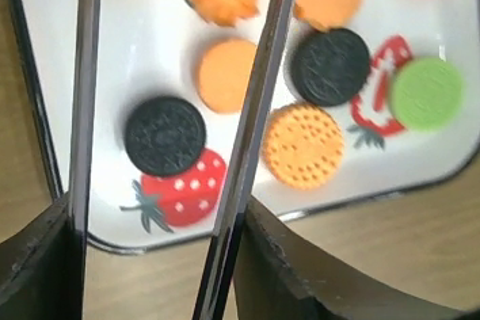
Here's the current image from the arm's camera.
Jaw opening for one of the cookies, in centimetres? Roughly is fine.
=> 5 cm.
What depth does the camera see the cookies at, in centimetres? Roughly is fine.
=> 29 cm.
